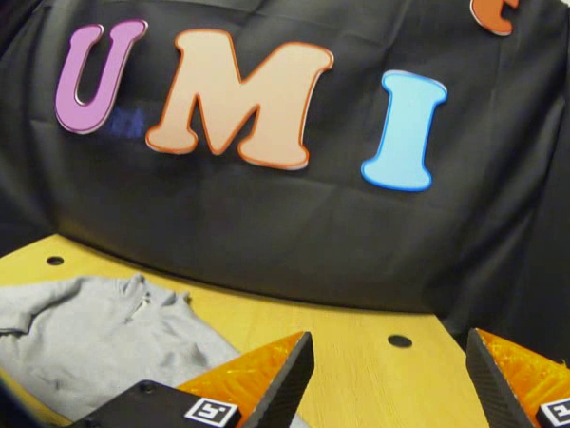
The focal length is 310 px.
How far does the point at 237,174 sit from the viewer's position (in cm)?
68.0

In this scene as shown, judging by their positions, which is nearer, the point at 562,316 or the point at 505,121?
the point at 562,316

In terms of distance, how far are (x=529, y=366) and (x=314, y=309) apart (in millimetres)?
655

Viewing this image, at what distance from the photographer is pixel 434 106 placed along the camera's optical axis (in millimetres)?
636

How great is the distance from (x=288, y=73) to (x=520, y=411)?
2.342 ft

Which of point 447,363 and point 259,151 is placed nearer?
point 447,363

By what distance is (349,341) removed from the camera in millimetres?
576

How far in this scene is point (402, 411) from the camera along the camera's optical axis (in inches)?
14.47

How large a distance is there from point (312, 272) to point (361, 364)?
10.72 inches

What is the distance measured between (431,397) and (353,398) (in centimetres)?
13.7

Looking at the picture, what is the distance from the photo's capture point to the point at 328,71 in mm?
630

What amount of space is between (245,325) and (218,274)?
17.8 cm

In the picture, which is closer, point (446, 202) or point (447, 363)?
point (447, 363)

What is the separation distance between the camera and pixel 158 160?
0.675 m

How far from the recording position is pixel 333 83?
63.6cm

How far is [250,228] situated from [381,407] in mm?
491

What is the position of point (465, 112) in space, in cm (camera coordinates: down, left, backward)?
(-30.6, -44.8, -65.1)

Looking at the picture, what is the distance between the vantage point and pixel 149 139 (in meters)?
0.658

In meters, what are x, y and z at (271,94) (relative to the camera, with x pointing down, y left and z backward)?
(-0.293, 0.047, -0.637)

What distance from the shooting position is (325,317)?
671mm

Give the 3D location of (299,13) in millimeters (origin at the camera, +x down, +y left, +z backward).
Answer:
(-536, 16, -595)
